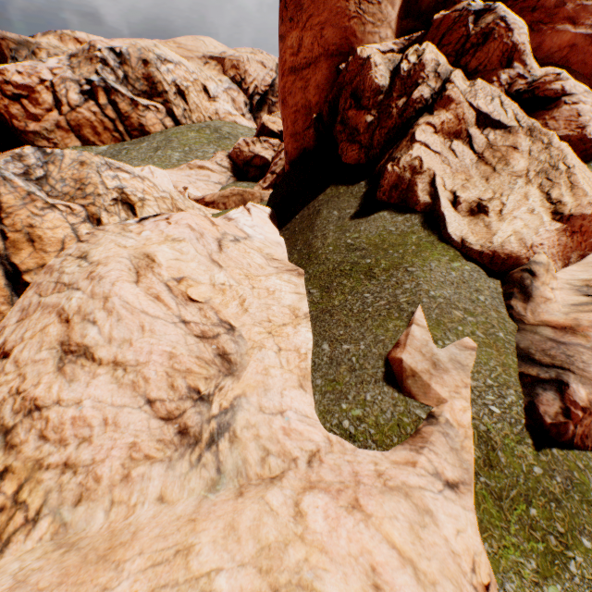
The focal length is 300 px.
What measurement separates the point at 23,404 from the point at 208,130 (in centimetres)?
5675

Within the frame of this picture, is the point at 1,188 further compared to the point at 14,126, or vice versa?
the point at 14,126

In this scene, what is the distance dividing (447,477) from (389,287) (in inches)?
94.0

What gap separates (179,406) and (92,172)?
19041 millimetres

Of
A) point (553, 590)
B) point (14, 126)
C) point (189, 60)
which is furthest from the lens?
point (189, 60)

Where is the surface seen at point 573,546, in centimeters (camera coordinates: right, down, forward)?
(224, 203, 240)

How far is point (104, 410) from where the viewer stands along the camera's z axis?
297 cm

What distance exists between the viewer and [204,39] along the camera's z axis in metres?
70.6

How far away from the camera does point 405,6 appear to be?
8.55 m

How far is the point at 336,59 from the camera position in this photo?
816cm

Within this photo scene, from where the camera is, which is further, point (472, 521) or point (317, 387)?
point (317, 387)

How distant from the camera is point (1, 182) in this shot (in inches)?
563

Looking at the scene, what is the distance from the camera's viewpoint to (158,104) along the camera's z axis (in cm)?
5031

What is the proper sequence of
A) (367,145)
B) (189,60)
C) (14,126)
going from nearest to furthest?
(367,145) < (14,126) < (189,60)

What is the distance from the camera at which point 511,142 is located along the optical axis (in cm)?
584

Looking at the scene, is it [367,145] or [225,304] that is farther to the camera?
[367,145]

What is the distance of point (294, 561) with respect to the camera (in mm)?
1910

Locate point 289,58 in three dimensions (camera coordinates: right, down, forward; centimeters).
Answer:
(-21, -718, 896)

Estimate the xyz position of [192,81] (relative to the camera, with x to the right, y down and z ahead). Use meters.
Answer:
(-19.43, -40.33, 55.75)

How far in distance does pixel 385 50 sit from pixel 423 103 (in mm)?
3286

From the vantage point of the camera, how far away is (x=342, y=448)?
2998 mm

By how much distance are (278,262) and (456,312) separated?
320 centimetres

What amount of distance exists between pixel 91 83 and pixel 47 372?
61.4 m
